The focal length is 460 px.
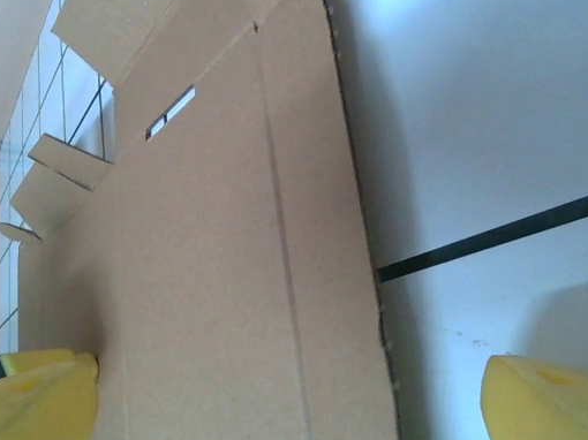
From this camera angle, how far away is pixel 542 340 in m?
0.098

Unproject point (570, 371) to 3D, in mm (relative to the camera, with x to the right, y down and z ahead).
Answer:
(49, 27, 83)

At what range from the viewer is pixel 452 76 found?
0.382 feet

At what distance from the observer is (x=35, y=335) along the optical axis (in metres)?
0.474

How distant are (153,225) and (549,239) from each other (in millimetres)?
202

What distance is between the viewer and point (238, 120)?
191 mm

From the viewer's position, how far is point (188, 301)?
0.216m

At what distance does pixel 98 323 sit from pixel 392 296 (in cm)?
25.4

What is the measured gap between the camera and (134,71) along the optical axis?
11.24 inches

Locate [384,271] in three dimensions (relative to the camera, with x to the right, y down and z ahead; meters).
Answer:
(0.026, 0.014, 0.130)

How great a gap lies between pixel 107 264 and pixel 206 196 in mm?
138

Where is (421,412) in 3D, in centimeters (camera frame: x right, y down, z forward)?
(3.3, 5.0, 11.9)

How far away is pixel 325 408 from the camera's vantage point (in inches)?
5.69

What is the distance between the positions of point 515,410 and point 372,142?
0.261ft

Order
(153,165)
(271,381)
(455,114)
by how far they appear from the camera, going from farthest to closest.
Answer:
(153,165), (271,381), (455,114)

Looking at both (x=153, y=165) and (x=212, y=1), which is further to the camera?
(x=153, y=165)

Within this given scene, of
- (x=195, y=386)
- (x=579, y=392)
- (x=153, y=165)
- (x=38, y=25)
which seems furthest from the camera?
(x=38, y=25)

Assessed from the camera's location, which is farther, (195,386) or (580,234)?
(195,386)

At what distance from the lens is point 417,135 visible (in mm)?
124

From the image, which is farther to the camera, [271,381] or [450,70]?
[271,381]

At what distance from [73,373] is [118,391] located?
0.727 ft

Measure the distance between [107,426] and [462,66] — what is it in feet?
0.972

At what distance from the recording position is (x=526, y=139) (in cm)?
10.2
